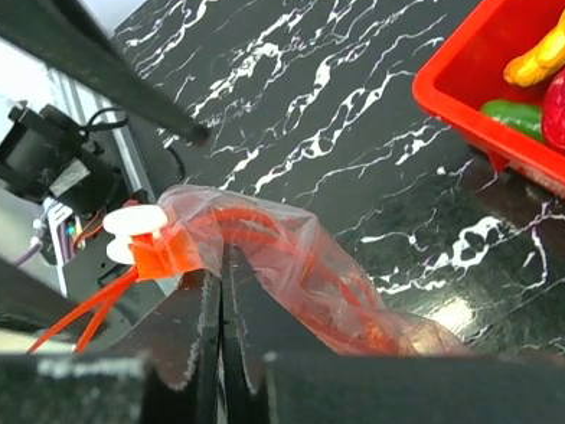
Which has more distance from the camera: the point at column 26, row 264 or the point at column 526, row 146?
The point at column 26, row 264
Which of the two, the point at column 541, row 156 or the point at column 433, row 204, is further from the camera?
The point at column 433, row 204
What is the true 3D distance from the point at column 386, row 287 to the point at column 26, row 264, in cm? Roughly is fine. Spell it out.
Forty-two centimetres
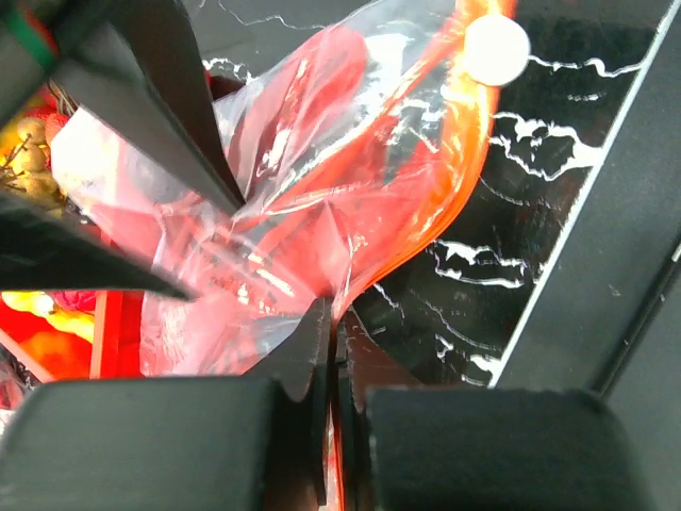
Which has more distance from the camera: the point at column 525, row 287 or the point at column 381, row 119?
The point at column 525, row 287
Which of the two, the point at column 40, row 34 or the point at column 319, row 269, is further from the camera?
The point at column 319, row 269
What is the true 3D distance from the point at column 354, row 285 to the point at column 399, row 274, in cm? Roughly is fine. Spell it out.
Eleven centimetres
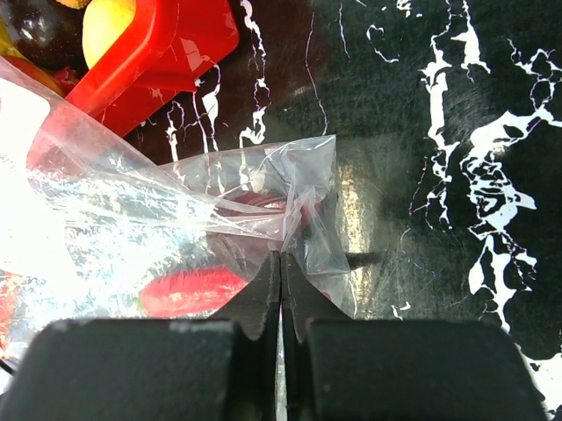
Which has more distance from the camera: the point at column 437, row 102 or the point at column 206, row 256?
The point at column 206, row 256
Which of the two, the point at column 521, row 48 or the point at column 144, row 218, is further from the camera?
The point at column 144, row 218
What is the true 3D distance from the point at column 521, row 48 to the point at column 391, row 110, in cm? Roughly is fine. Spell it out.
Six centimetres
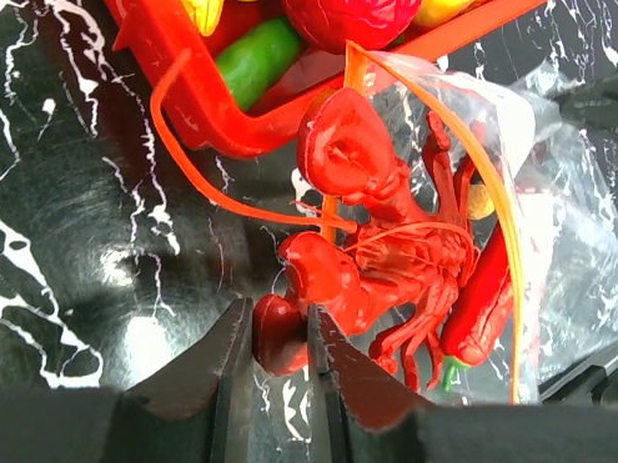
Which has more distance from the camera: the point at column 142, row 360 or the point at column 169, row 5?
The point at column 142, row 360
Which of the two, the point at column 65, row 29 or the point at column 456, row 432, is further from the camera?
The point at column 65, row 29
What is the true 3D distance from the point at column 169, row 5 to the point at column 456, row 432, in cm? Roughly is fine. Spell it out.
Eighteen centimetres
